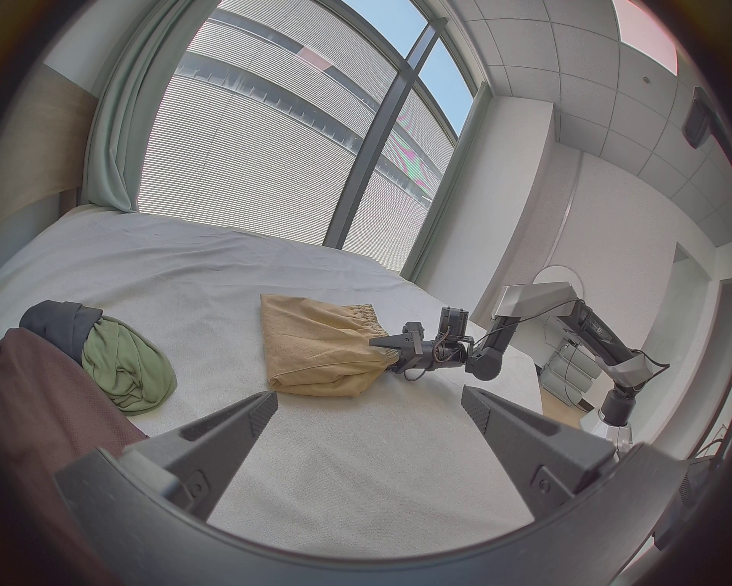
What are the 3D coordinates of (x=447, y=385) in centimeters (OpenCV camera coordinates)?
(18.8, 21.2, 40.9)

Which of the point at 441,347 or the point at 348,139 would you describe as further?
the point at 348,139

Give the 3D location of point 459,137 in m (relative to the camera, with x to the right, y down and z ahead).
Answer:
(1.033, -1.714, 1.700)

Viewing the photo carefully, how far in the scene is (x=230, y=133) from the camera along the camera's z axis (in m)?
0.716

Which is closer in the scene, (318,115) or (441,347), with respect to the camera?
(441,347)

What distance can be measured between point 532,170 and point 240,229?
8.500 ft

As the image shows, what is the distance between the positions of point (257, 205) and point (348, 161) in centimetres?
74.3

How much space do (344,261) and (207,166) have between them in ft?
3.018

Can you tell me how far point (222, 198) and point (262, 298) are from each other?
92.5cm

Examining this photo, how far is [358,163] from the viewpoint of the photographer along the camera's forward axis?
132.5 centimetres

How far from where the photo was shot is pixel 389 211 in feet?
5.550

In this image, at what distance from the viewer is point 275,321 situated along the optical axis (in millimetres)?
324

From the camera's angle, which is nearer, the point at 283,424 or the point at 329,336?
the point at 283,424

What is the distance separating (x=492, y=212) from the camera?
1.724 m

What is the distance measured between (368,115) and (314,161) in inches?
23.66

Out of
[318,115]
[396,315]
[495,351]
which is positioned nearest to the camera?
[495,351]

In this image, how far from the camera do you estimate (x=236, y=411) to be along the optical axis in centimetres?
6.1

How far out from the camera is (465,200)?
186.6 centimetres

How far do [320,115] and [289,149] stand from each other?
1.081 ft

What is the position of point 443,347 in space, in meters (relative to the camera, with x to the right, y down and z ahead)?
(0.151, 0.105, 0.363)

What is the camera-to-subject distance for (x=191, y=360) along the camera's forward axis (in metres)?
0.214

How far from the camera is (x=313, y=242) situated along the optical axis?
1.481m

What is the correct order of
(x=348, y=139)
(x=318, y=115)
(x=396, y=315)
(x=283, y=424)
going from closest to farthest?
1. (x=283, y=424)
2. (x=396, y=315)
3. (x=318, y=115)
4. (x=348, y=139)
